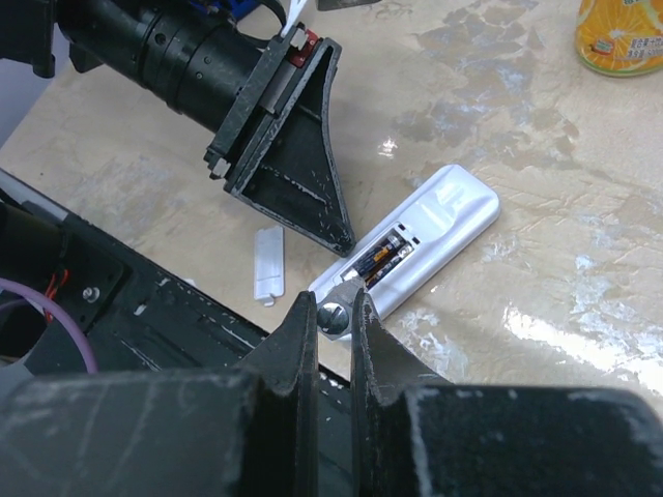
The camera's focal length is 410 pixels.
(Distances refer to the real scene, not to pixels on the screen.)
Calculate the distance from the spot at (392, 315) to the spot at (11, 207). 13.0in
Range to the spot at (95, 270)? 13.8in
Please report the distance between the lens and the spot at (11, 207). 13.3in
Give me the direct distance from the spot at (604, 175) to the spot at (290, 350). 9.3in
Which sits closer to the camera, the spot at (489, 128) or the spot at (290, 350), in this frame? The spot at (290, 350)
